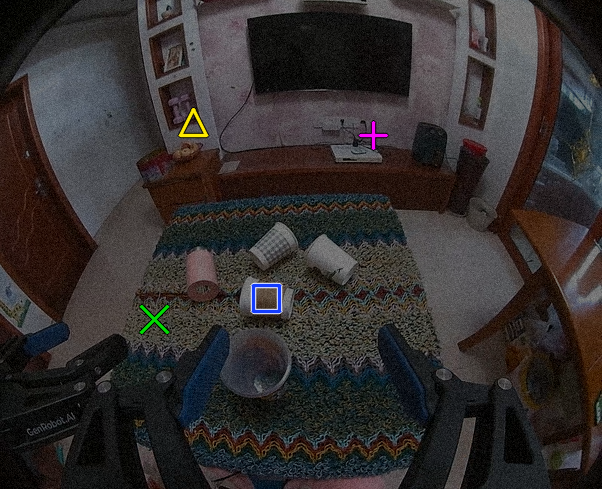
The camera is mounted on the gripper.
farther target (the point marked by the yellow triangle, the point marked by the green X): point marked by the yellow triangle
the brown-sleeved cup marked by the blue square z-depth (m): 0.375
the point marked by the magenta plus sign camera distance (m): 1.536
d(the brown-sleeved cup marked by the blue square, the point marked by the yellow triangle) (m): 1.636
